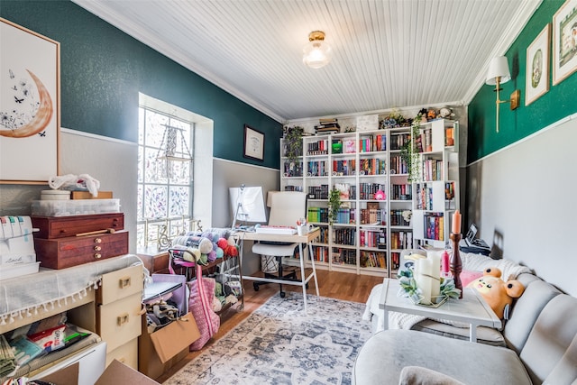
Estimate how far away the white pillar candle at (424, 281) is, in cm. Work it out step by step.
Endpoints: (420, 258), (426, 304)
True size ≈ 22.5 cm
Size in pixels = √((426 − 420)² + (304 − 258)²) = 46 px
Focal length ≈ 270 px
Depth = focal length × true size / size in pixels = 270 × 22.5 / 46 = 132.1 cm
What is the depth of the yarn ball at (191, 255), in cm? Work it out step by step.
Endpoints: (182, 254), (201, 254)
True size ≈ 14.3 cm
Size in pixels = 201 − 182 = 19 px
Depth = focal length × true size / size in pixels = 270 × 14.3 / 19 = 203.2 cm
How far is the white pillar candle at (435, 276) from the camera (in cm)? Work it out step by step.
Endpoints: (433, 250), (433, 297)
True size ≈ 22.5 cm
Size in pixels = 297 − 250 = 47 px
Depth = focal length × true size / size in pixels = 270 × 22.5 / 47 = 129.3 cm
